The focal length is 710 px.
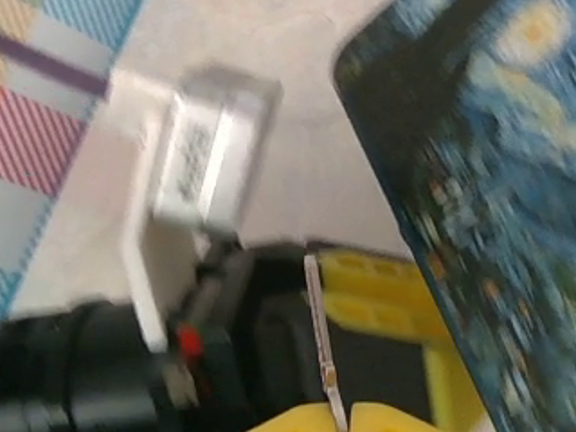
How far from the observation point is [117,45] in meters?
0.787

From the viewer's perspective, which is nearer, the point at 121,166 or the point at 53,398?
the point at 53,398

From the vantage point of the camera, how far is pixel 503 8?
21.0 cm

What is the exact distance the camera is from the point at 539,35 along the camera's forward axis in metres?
0.196

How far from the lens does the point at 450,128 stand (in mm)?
210

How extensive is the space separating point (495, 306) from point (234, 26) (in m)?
0.406

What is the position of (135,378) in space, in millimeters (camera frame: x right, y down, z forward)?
(-43, 46, 206)

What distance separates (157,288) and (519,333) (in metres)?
0.097

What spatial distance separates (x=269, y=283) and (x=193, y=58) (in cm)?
38.2

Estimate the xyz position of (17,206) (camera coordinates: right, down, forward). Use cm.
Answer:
(-28.1, -1.1, 75.3)

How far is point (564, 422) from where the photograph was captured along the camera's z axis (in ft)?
0.509

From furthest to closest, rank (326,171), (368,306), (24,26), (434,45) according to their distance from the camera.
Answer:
(24,26), (326,171), (434,45), (368,306)

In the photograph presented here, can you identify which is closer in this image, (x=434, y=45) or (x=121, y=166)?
(x=434, y=45)

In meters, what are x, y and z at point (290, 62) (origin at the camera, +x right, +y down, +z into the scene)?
(0.002, -0.100, 0.454)

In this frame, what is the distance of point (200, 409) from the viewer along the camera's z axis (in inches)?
7.53

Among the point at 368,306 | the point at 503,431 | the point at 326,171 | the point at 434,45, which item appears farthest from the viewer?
the point at 326,171

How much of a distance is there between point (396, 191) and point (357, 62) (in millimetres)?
62

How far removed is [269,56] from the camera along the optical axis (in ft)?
1.569

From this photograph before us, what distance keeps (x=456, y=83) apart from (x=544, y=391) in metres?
0.098

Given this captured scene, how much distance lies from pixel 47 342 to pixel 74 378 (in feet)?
0.053

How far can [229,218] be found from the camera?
18.6cm

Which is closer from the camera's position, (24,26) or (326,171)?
(326,171)

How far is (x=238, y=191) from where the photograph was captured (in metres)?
0.183
